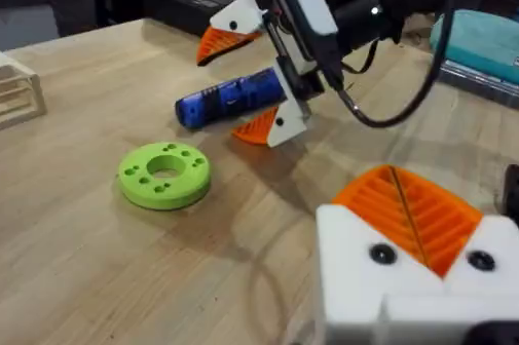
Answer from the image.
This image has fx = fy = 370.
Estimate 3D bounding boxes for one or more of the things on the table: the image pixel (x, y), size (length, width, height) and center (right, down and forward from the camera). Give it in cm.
1. green round disc: [156, 176], [8.5, 8.1, 2.1], [-9.5, 0.6, 39.6] cm

